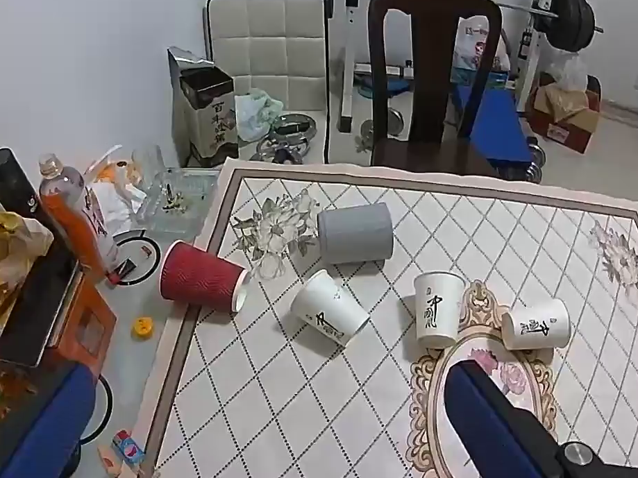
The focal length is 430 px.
Numbering the items starting from the image's right edge, which gets number 1, the red paper cup or the bottle at 69,201? Answer: the red paper cup
Suppose this picture is shown in a mirrored, selfie-style preview. Does the red paper cup appear on the left or right side of the bottle at 69,201? Answer: left
